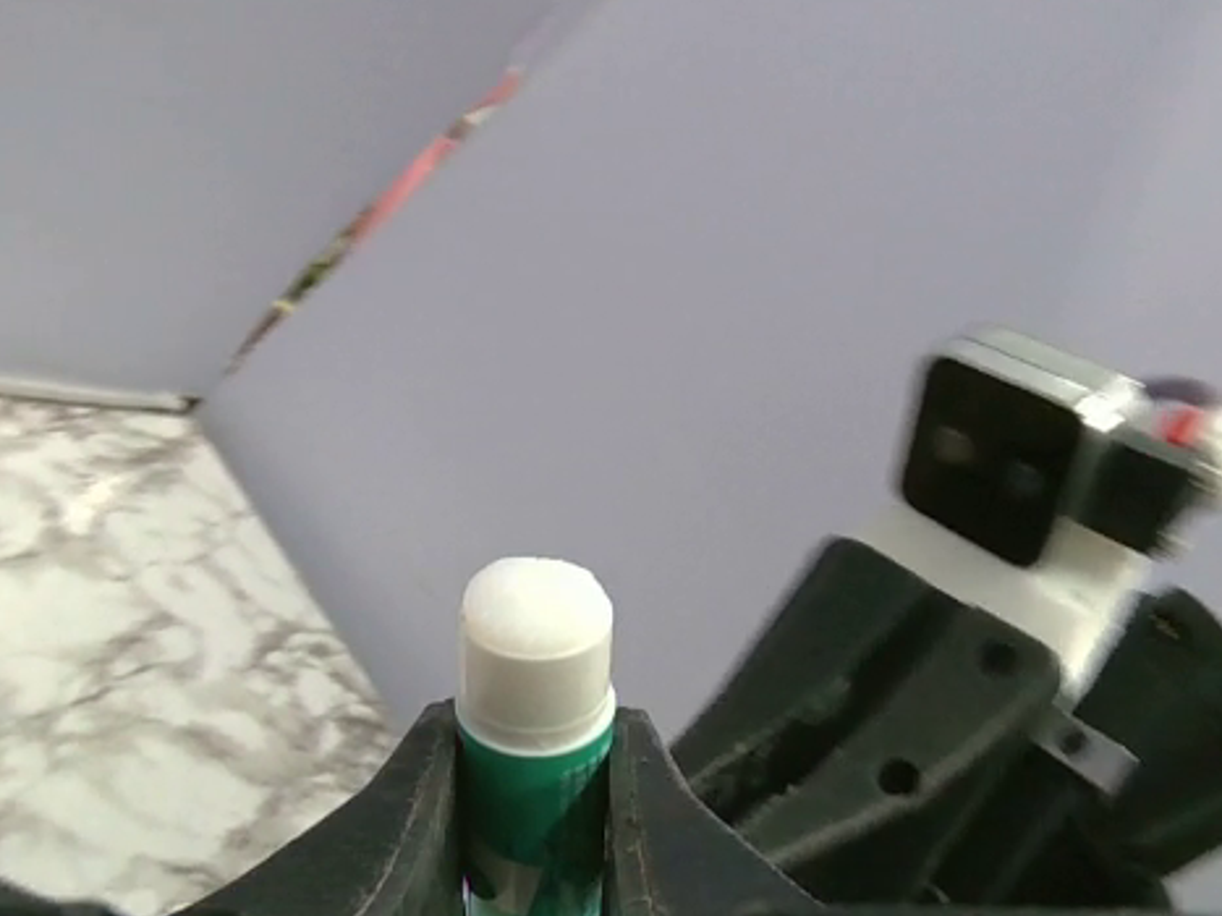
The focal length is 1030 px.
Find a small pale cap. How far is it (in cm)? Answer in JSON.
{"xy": [537, 616], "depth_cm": 11.4}
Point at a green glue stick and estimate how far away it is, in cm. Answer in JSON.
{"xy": [537, 700], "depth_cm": 11.7}
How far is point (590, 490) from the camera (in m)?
0.819
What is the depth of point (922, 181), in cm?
71.5
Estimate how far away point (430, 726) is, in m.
0.134
